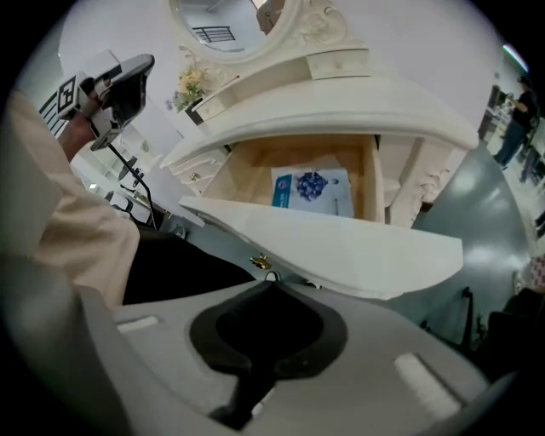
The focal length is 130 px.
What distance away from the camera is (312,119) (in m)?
0.152

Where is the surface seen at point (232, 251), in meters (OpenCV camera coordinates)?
(-0.366, 0.314, 1.085)

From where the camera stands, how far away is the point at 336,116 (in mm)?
137

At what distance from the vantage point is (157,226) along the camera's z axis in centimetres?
187.5

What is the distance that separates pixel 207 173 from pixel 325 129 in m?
0.383

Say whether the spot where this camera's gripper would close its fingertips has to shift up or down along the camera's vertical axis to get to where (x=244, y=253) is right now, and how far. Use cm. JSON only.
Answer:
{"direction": "down", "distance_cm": 25.9}

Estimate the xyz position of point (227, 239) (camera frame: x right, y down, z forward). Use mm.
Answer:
(-430, 223, 1162)

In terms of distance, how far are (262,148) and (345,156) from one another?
0.785 feet

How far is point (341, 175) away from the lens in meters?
0.238

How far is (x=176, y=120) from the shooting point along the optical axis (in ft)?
2.624

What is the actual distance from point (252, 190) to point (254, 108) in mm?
230

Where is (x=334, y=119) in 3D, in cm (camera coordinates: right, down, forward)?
(7.9, -12.6, 13.6)

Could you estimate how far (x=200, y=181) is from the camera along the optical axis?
45.4cm

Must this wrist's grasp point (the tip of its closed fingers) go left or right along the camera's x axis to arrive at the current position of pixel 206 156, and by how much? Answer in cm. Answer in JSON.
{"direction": "left", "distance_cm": 18.6}

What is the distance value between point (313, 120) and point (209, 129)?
0.400 meters

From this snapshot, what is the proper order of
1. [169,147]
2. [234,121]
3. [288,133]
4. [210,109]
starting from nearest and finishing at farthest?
[288,133] < [234,121] < [210,109] < [169,147]

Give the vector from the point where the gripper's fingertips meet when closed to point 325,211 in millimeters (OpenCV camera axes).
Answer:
(101, -61, 116)

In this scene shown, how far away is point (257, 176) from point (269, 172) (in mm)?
38

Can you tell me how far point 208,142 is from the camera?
285 mm

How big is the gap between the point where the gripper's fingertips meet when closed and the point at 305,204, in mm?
169

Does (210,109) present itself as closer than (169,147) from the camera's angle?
Yes

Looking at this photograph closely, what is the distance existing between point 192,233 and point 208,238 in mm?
313

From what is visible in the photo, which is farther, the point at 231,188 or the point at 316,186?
the point at 231,188

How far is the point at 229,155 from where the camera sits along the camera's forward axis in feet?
0.991

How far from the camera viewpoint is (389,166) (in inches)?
7.44

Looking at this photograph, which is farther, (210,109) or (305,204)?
(210,109)

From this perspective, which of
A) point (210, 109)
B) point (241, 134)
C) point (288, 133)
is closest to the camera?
point (288, 133)
